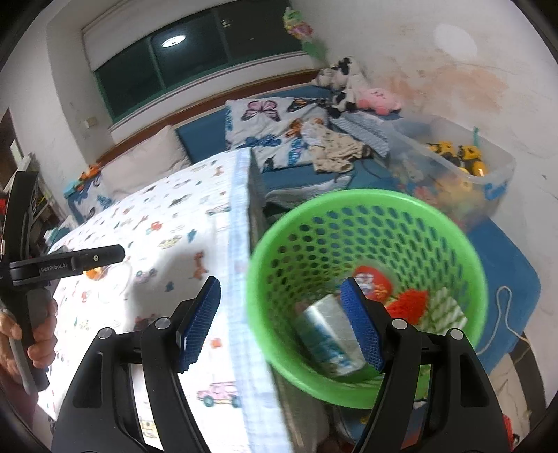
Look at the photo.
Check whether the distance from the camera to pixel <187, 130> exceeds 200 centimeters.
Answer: nope
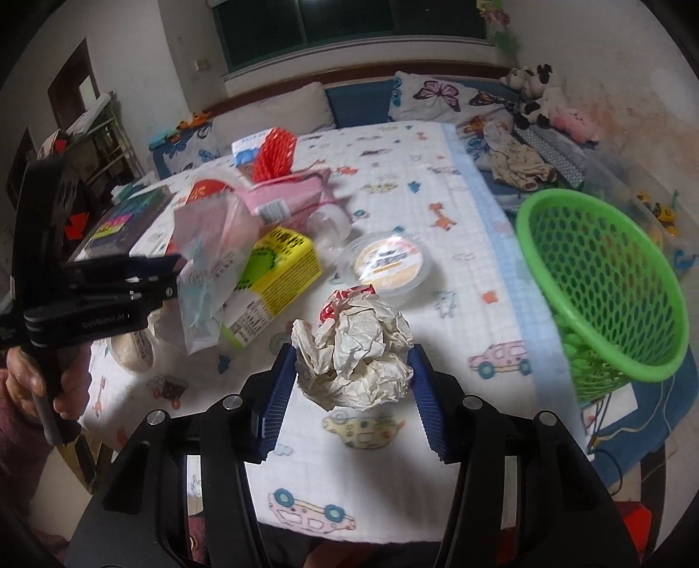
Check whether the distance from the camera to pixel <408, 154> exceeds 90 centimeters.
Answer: nope
